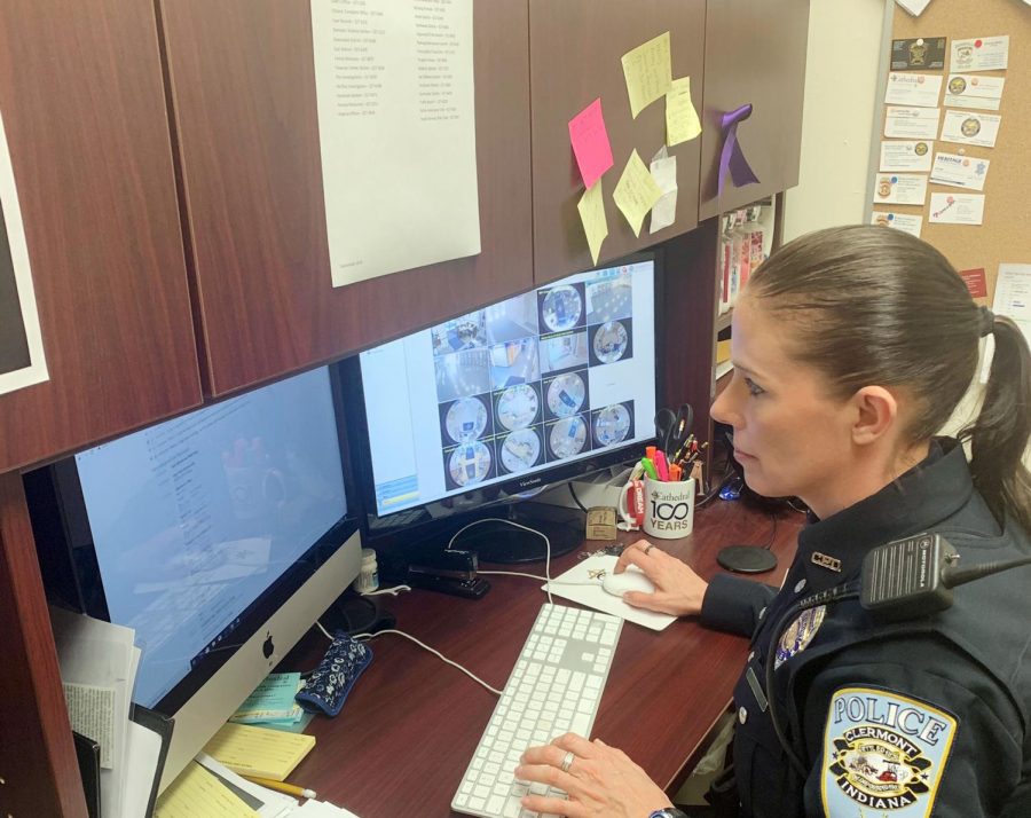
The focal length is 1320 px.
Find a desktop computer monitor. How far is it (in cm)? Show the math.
Position in the image: (207, 543)
Edges: (135, 701), (324, 368)
Size in the image = sqrt((324 - 135)^2 + (701 - 368)^2) = 383 px
Physical size ≈ 45.1 cm
Distance = focal length * physical size / size in the image = 1320 * 45.1 / 383 = 155.4 cm
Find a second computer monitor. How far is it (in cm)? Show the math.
Position in the image: (512, 394)
Edges: (366, 468), (654, 323)
Size in the image = sqrt((654 - 366)^2 + (468 - 323)^2) = 322 px
Physical size ≈ 49.9 cm
Distance = focal length * physical size / size in the image = 1320 * 49.9 / 322 = 204.6 cm
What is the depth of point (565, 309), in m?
2.071
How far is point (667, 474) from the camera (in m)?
2.144
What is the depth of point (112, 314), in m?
1.215
